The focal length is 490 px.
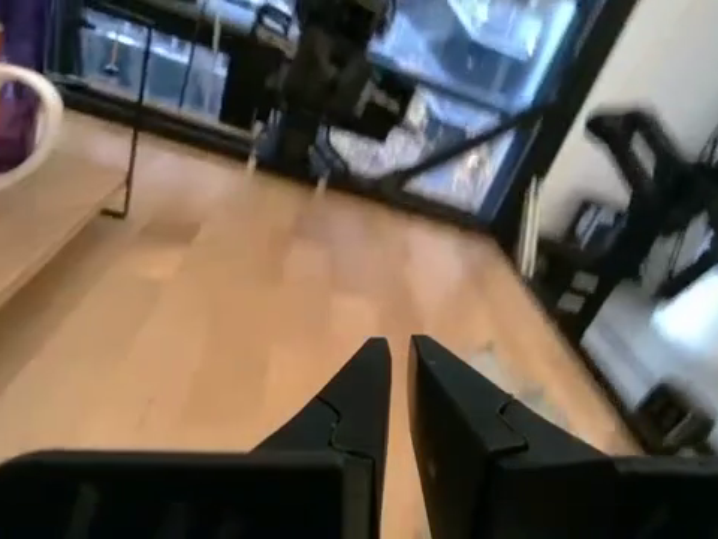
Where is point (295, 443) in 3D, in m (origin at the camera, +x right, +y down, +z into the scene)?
(-0.008, 0.022, 0.060)

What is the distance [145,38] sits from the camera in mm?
965

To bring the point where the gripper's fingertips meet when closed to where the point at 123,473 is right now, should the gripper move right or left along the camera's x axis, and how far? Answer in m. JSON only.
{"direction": "left", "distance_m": 0.026}

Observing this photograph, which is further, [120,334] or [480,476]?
[120,334]

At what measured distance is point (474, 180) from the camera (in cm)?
77.4

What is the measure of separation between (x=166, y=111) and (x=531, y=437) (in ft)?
2.60

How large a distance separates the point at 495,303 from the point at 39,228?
45.9 cm

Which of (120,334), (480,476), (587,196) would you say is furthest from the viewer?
(587,196)

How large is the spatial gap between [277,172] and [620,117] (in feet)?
2.08

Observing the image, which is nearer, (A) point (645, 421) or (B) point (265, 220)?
(A) point (645, 421)

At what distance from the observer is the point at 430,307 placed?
50.9 cm

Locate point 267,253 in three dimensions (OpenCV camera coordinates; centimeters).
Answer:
(-9.2, -1.6, 48.5)

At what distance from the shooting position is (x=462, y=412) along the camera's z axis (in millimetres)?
69

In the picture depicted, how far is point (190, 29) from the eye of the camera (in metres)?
0.95

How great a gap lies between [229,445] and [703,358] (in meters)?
3.31

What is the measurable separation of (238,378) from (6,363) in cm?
12.9

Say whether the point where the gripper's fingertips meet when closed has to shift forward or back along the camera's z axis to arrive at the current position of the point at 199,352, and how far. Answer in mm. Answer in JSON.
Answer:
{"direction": "forward", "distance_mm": 216}

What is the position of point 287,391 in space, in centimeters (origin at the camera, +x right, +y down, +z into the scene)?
(-4.7, 8.1, 32.1)

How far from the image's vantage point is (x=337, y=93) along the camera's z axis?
0.52 m

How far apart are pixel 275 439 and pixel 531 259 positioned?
698 mm

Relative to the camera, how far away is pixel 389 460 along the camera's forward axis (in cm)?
29.5

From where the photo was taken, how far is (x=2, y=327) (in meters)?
0.28

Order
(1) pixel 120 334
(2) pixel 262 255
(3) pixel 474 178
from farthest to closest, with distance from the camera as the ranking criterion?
(3) pixel 474 178
(2) pixel 262 255
(1) pixel 120 334

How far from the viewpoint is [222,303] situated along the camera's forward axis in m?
0.39

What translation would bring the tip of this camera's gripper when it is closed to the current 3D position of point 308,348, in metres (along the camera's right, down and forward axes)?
(-0.048, 0.040, 0.264)

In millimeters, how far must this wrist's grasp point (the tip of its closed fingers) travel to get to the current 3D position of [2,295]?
250

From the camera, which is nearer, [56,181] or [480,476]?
[480,476]
